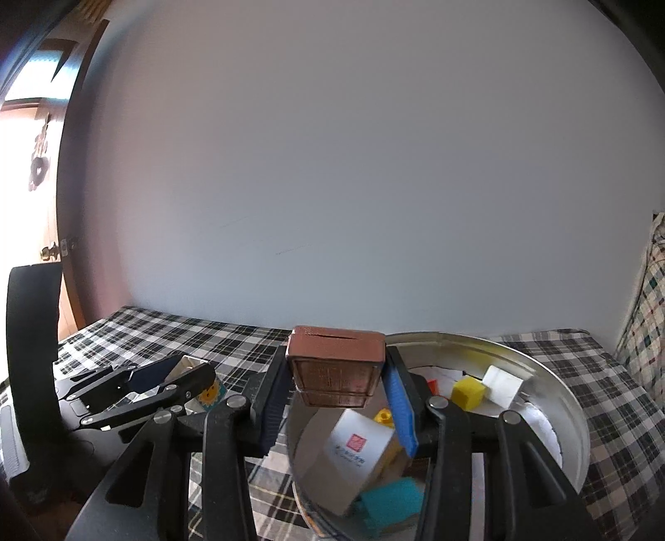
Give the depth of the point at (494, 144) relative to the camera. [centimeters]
Looks like 28.9 centimeters.
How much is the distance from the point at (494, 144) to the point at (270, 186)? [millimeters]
Somewhere around 367 millimeters.
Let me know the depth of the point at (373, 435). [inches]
Its depth is about 5.8 inches.
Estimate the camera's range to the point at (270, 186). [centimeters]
38.9 centimeters.
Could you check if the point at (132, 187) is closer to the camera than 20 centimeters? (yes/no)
No.
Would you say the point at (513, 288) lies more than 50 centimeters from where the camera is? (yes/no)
No.
